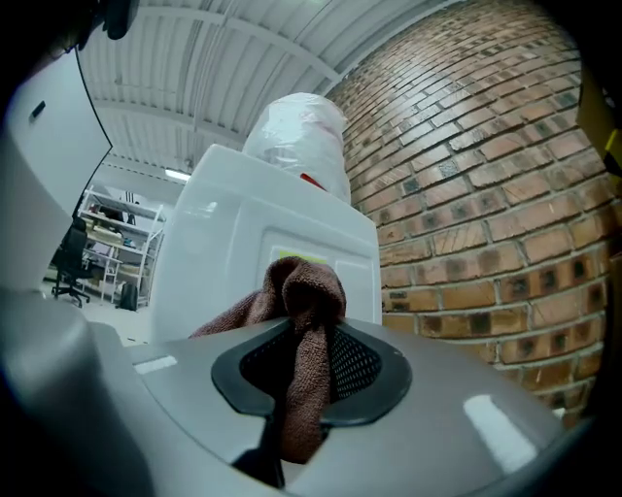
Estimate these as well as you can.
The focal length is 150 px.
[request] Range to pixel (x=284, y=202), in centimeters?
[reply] About 14.5cm.
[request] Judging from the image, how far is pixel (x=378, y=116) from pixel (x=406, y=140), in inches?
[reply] About 9.7in.
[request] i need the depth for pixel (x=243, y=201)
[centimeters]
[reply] About 11.8cm.
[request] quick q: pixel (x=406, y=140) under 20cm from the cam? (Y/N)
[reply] N.
